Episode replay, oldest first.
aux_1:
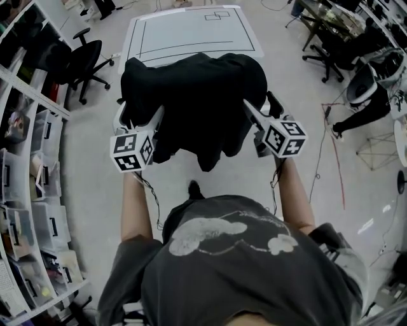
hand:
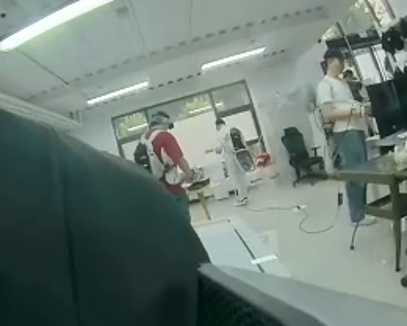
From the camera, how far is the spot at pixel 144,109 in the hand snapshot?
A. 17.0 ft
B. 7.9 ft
A
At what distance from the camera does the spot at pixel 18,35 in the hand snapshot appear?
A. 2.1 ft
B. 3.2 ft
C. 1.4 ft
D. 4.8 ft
D
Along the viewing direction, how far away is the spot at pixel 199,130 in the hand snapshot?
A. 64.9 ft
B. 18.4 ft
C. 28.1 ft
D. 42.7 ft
B
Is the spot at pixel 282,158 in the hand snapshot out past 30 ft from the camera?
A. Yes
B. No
B
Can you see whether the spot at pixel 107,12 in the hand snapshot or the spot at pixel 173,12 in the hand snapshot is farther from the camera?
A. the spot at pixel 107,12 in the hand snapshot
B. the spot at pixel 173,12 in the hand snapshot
B
